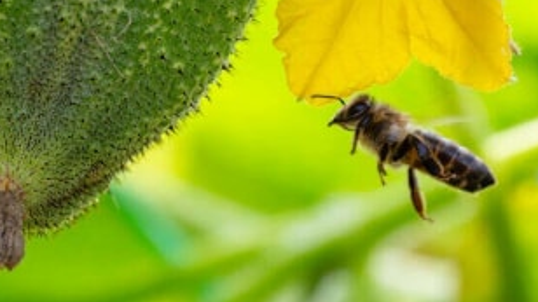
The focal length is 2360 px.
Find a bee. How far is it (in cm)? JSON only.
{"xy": [409, 149], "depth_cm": 22.0}
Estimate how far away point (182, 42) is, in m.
0.200
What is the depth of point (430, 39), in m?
0.200
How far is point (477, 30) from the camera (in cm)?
20.0
